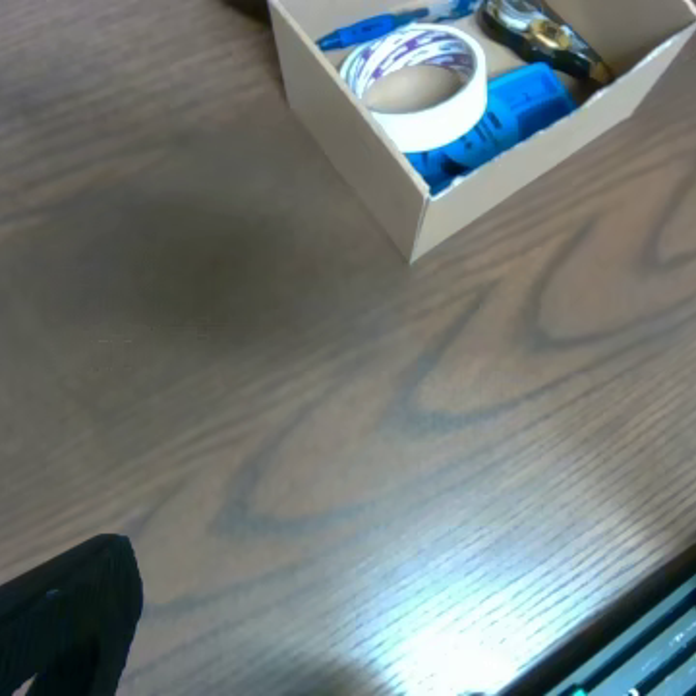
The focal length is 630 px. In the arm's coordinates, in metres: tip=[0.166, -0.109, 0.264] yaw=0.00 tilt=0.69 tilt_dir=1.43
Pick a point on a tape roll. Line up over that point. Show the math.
Tape roll: pixel (424, 45)
Spot straight below the gripper: (368, 512)
Error right in the image ≈ 0.027 m
Error up in the image ≈ 0.291 m
Image right, in the arm's axes = (cos(yaw), sin(yaw)) = (cos(0.00), sin(0.00)) = (1.000, 0.000)
Image up, in the arm's axes = (-sin(yaw), cos(yaw)) = (0.000, 1.000)
Move = error right * image right + error up * image up = 0.027 * (1.000, 0.000) + 0.291 * (0.000, 1.000) = (0.027, 0.291) m
Goal = tip + move = (0.166, -0.109) + (0.027, 0.291) = (0.193, 0.182) m
Distance to move = sqrt(0.027^2 + 0.291^2) = 0.292 m
Lined up already (within 0.02 m)? 0.292 >= 0.02, so no
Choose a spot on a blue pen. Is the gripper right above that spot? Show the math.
Blue pen: pixel (350, 35)
Spot straight below the gripper: (368, 512)
Error right in the image ≈ -0.019 m
Error up in the image ≈ 0.277 m
Image right, in the arm's axes = (cos(yaw), sin(yaw)) = (cos(0.00), sin(0.00)) = (1.000, 0.000)
Image up, in the arm's axes = (-sin(yaw), cos(yaw)) = (0.000, 1.000)
Move = error right * image right + error up * image up = -0.019 * (1.000, 0.000) + 0.277 * (0.000, 1.000) = (-0.019, 0.277) m
Goal = tip + move = (0.166, -0.109) + (-0.019, 0.277) = (0.147, 0.168) m
Distance to move = sqrt((-0.019)^2 + 0.277^2) = 0.278 m
Lined up (within 0.02 m)? 0.278 >= 0.02, so no
